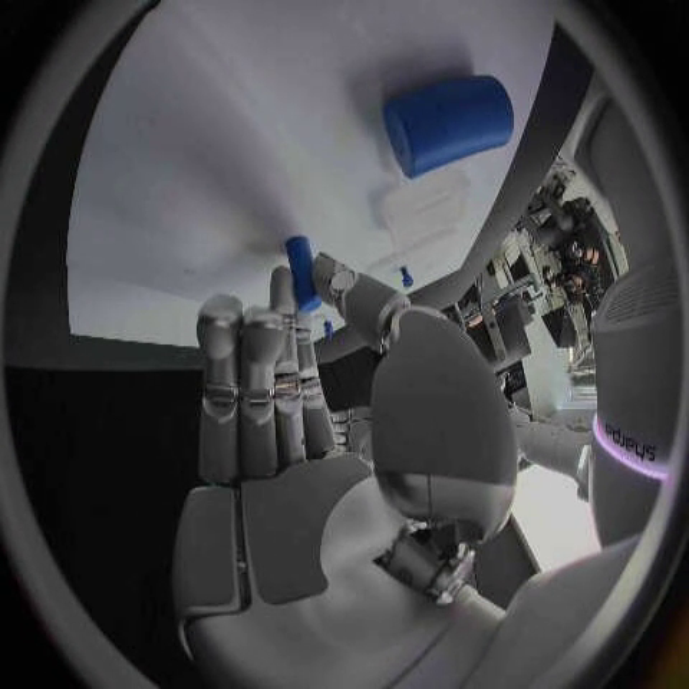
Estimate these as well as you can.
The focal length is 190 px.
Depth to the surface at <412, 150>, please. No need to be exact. 6 centimetres.
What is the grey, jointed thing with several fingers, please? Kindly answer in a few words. A robotic hand
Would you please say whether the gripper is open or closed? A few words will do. Partly closed, fingertips pinching
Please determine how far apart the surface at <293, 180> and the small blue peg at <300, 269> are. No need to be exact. 4 centimetres.
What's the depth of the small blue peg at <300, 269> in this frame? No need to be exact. 12 centimetres.
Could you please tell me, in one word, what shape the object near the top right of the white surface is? Cylinder
